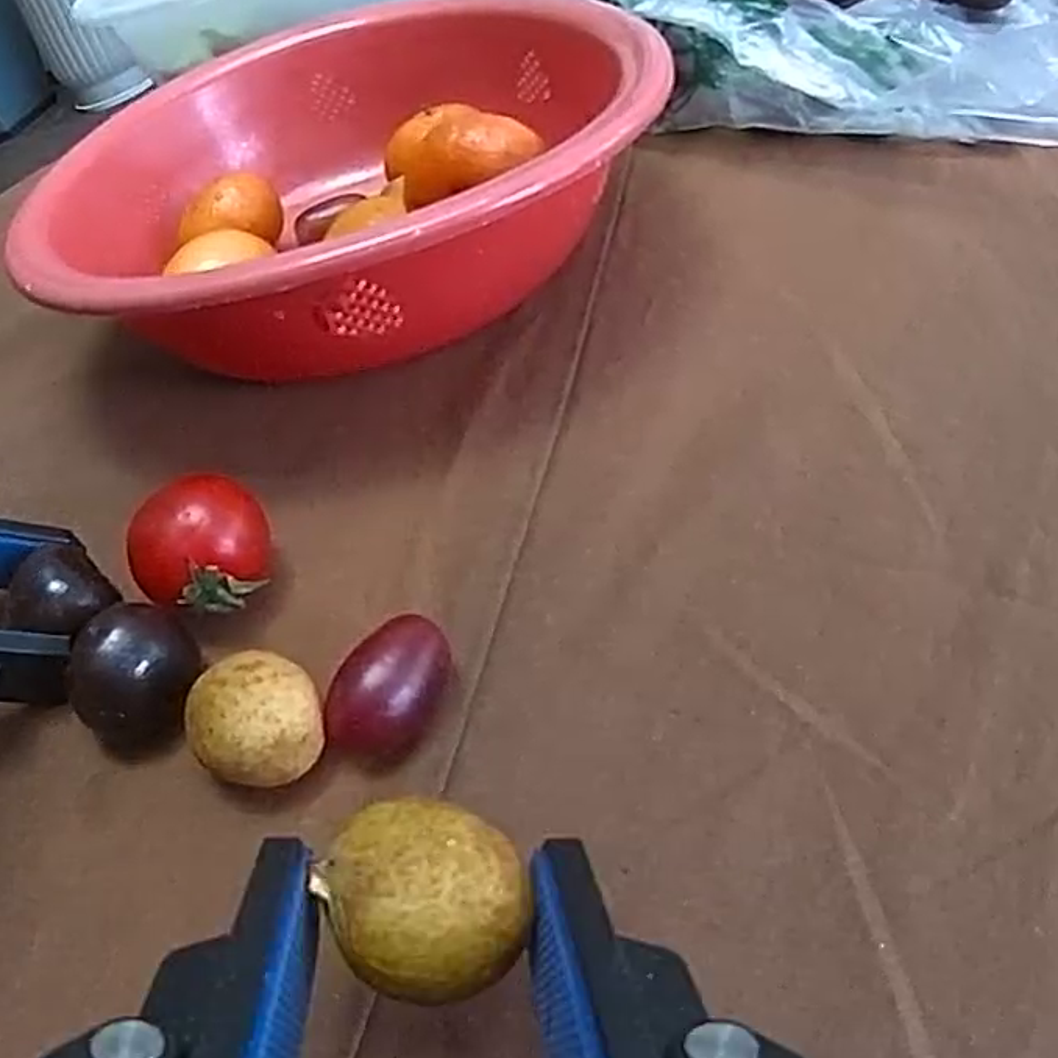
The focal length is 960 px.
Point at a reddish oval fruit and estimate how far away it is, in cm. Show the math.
Pixel: (394, 679)
Edge pixels: (351, 755), (426, 618)
Size in the image = sqrt((426 - 351)**2 + (755 - 618)**2) = 156 px
Physical size ~ 2.8 cm
Depth = focal length * physical size / size in the image = 960 * 2.8 / 156 = 17.2 cm
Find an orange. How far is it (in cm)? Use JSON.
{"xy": [237, 202], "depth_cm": 27.3}
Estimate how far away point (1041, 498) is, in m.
0.168
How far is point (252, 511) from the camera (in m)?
0.198
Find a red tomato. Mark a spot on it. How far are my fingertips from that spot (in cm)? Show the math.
Where the fingertips would meet: pixel (427, 887), depth ~ 12.9 cm
Red tomato: pixel (202, 546), depth ~ 19.0 cm
Ahead = object depth - fingertip depth = 19.0 - 12.9 = 6.1 cm
Right of the fingertips ~ -4.5 cm
Down from the fingertips ~ -5.2 cm
Straight-line distance = sqrt(ahead**2 + right**2 + down**2) = sqrt(6.1**2 + (-4.5)**2 + (-5.2)**2) = 9.2 cm
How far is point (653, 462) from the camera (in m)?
0.201
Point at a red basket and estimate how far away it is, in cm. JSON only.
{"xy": [298, 110], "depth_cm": 30.7}
